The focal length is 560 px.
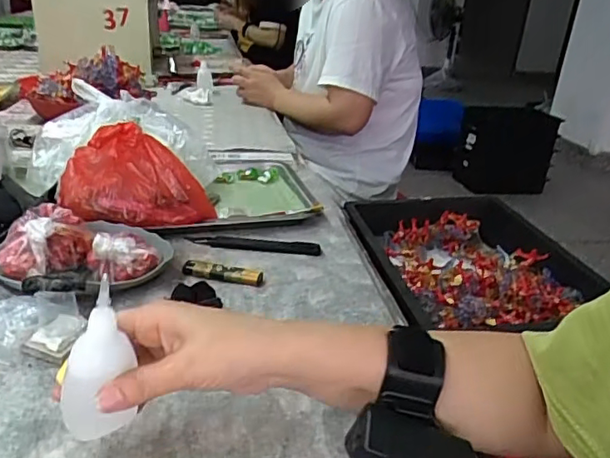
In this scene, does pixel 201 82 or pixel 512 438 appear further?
pixel 201 82

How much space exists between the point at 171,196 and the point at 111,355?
12.33 inches

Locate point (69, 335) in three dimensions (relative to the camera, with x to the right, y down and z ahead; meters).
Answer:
(-0.187, 0.084, 0.436)

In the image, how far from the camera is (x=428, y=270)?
926 mm

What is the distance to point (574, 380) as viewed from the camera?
1.053 ft

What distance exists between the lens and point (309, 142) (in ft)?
4.03

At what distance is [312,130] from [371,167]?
6.09 inches

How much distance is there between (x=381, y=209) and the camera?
1.06m

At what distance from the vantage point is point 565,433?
329mm

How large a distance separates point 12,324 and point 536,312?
2.190ft

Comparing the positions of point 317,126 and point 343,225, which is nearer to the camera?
point 343,225

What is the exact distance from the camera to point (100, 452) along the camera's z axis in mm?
351

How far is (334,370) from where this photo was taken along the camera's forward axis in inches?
13.64

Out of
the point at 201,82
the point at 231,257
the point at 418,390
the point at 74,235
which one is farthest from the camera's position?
the point at 201,82

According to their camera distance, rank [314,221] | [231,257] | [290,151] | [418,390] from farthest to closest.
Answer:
[290,151] → [314,221] → [231,257] → [418,390]

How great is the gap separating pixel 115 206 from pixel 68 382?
0.31 metres

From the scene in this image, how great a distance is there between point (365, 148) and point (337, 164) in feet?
0.23

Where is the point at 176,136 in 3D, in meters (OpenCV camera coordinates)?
(-0.162, -0.116, 0.695)

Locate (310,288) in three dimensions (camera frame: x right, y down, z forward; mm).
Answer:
(5, 57, 541)

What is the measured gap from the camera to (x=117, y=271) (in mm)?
521

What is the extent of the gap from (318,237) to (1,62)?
1.47 metres

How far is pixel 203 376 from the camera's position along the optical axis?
317 mm
